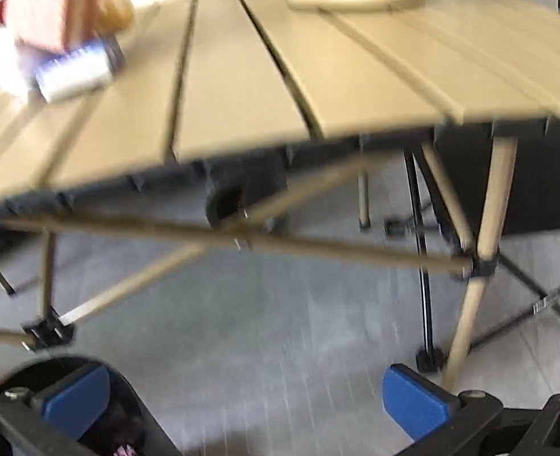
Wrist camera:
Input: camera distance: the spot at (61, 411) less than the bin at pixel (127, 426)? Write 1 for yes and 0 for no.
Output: 1
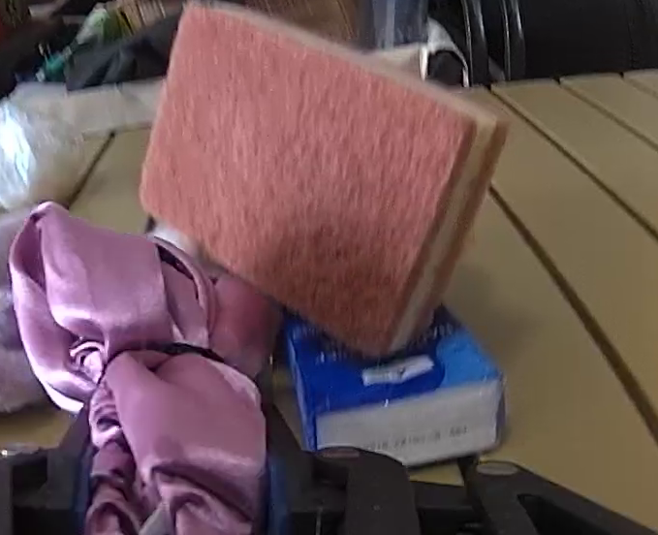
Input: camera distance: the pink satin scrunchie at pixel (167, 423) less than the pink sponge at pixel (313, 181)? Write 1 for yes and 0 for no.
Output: 1
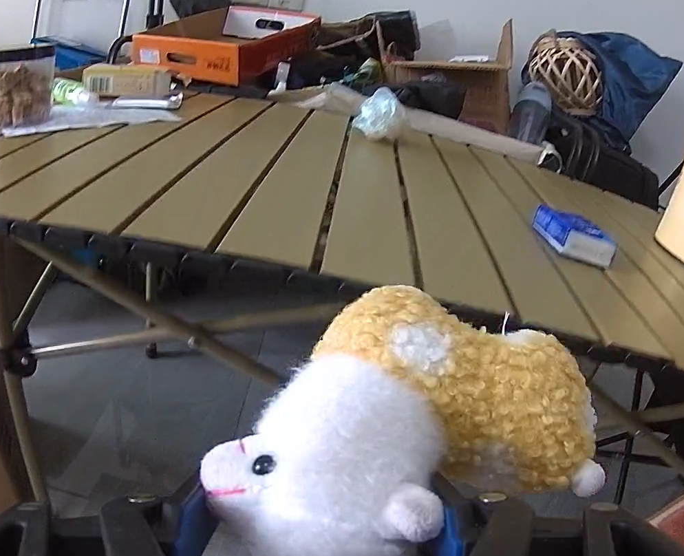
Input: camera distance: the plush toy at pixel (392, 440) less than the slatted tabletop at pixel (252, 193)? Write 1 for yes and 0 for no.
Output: 1
